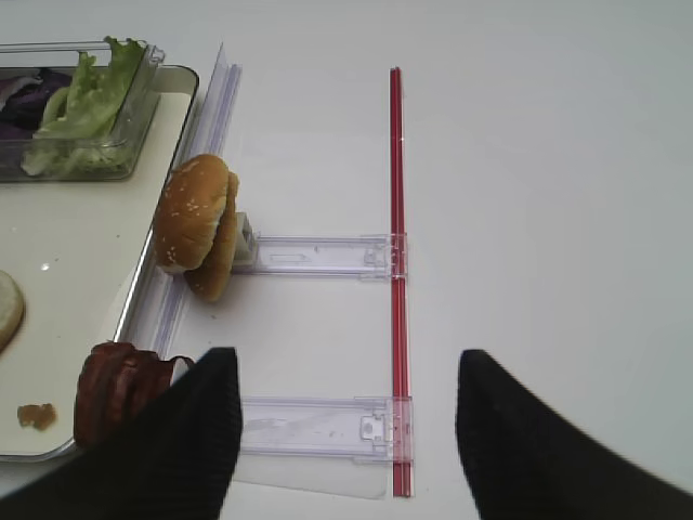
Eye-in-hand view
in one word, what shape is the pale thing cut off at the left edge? round
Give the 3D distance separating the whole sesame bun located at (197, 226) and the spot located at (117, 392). ~0.101m.
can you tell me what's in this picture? a robot gripper's two dark fingers reach over a white table with a sesame bun, clear plastic rails, red rods, and a tray on the left with a container of leafy greens nearby.
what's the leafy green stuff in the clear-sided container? it looks like lettuce.
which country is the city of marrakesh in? marrakesh is in morocco.
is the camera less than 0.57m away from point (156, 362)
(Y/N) Y.
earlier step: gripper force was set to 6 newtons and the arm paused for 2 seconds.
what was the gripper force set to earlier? the gripper force was set to 6 newtons.
